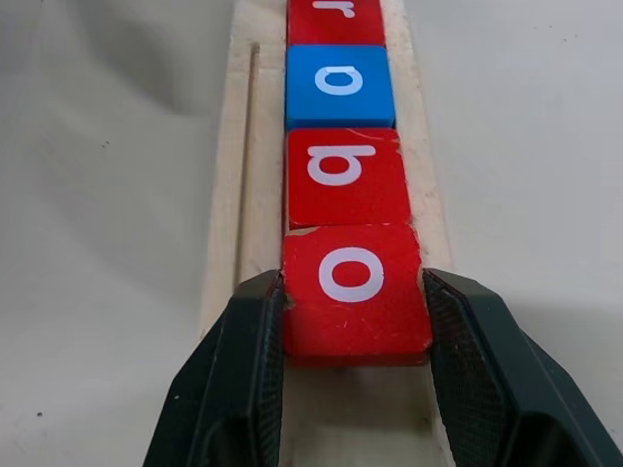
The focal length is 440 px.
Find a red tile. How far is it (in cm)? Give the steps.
Position in the image: (326, 13)
Edges: (288, 15), (381, 15)
Size in the image = 381 - 288 = 93 px
Physical size ≈ 3.0 cm
Depth = focal length × physical size / size in the image = 440 × 3.0 / 93 = 14.2 cm
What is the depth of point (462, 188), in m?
0.121
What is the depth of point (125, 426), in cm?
9.3
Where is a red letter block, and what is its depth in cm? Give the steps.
Position in the image: (355, 312)
Edges: (288, 297), (422, 294)
Size in the image = √((422 - 288)² + (297 - 294)²) = 134 px
Physical size ≈ 2.8 cm
Depth = focal length × physical size / size in the image = 440 × 2.8 / 134 = 9.2 cm
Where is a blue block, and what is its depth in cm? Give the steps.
Position in the image: (328, 95)
Edges: (286, 87), (391, 84)
Size in the image = √((391 - 286)² + (87 - 84)²) = 105 px
Physical size ≈ 3.0 cm
Depth = focal length × physical size / size in the image = 440 × 3.0 / 105 = 12.6 cm
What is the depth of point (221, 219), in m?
0.112
